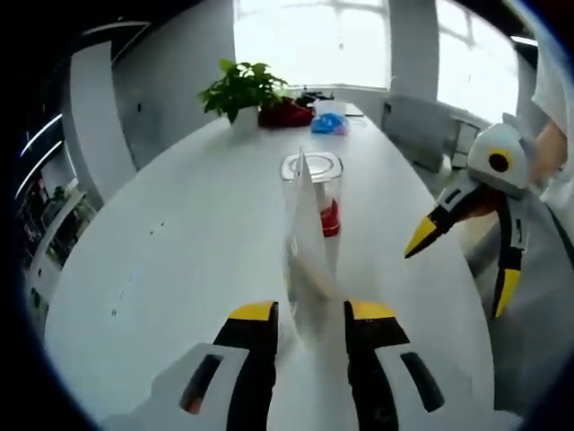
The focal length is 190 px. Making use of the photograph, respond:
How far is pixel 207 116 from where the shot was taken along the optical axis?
1830mm

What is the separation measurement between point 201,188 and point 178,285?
0.29m

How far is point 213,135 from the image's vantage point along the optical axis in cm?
86.4

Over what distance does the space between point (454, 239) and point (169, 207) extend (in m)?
0.62

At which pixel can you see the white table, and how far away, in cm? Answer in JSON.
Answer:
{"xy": [170, 261], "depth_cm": 26.3}

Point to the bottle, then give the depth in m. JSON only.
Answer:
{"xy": [327, 193], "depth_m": 0.128}

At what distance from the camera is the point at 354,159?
0.50m

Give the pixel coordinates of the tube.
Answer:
[307, 237]

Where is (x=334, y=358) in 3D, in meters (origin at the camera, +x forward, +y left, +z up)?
(0.162, -0.030, -0.145)

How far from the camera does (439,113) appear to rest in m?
0.86

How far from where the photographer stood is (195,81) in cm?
149.3

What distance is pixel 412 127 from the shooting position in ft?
3.44

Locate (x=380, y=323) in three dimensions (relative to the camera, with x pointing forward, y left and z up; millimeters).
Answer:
(73, -34, -46)

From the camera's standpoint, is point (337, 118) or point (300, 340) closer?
point (300, 340)

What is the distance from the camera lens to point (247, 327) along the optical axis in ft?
0.25

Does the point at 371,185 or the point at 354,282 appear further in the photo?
the point at 371,185

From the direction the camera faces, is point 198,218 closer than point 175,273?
No

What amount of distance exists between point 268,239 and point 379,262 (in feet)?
0.56

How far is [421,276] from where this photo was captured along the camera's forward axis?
22.5cm

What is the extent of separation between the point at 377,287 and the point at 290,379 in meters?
0.15
